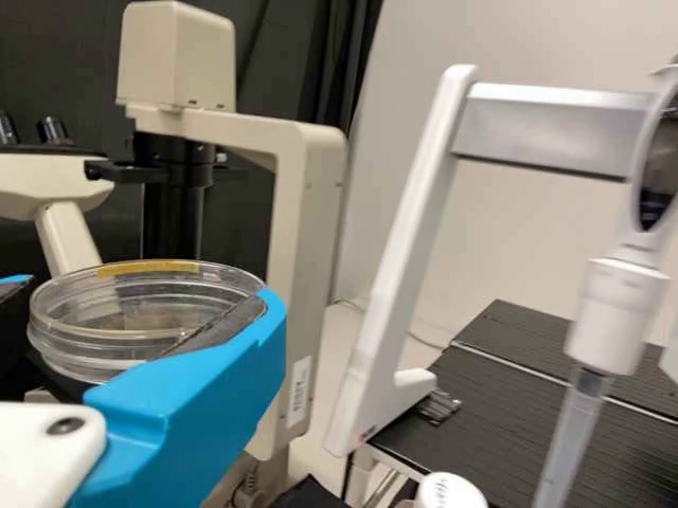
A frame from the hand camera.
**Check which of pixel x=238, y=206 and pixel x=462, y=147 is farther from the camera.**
Pixel x=238, y=206, I'd say.

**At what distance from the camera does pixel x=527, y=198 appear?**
Estimated at 0.902 m.

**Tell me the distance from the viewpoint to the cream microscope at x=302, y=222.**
Depth: 0.288 m.

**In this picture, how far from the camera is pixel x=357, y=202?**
Estimated at 1.130 m.

